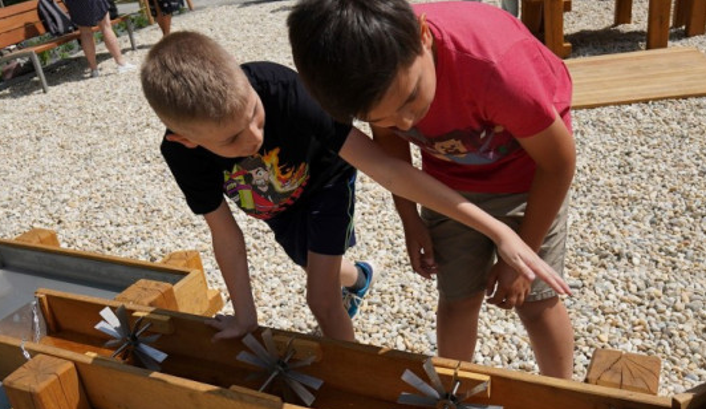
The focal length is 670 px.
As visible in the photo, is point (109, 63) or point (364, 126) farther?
point (109, 63)

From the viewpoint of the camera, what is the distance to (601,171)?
162 inches

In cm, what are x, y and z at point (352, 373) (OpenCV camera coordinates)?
(0, 50, 199)

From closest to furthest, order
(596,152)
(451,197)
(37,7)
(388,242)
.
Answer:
(451,197) < (388,242) < (596,152) < (37,7)

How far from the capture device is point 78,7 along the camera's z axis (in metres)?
7.89

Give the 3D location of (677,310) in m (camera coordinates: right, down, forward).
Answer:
(1.33, 0.43, 2.80)

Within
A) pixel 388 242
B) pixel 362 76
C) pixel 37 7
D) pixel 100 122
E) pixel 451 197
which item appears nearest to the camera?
pixel 362 76

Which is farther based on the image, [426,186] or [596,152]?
[596,152]

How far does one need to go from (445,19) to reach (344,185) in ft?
2.52

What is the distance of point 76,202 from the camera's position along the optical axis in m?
4.71

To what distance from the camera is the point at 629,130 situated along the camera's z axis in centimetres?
461

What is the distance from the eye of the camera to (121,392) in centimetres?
194

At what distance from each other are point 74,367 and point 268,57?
6447 mm

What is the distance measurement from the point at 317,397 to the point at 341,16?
46.7 inches

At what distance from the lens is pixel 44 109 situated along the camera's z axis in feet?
23.5

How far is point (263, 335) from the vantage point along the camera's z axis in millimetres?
2012

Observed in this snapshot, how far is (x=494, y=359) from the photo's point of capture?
2661 mm

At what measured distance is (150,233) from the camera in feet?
13.6

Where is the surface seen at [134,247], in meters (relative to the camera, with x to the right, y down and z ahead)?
(-1.31, 0.26, 3.97)

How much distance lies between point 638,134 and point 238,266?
132 inches

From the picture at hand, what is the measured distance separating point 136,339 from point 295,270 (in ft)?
4.38

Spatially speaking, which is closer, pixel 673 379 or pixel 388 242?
pixel 673 379

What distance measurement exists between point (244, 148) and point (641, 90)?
13.8ft
